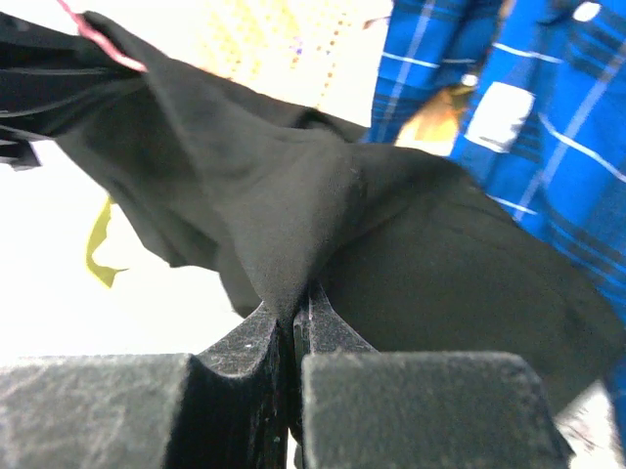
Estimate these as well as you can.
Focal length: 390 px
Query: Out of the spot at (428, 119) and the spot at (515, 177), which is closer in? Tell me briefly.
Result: The spot at (515, 177).
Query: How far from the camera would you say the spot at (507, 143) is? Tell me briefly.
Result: Depth: 14.1 inches.
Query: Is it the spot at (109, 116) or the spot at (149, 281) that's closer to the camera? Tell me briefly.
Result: The spot at (109, 116), by the look of it.
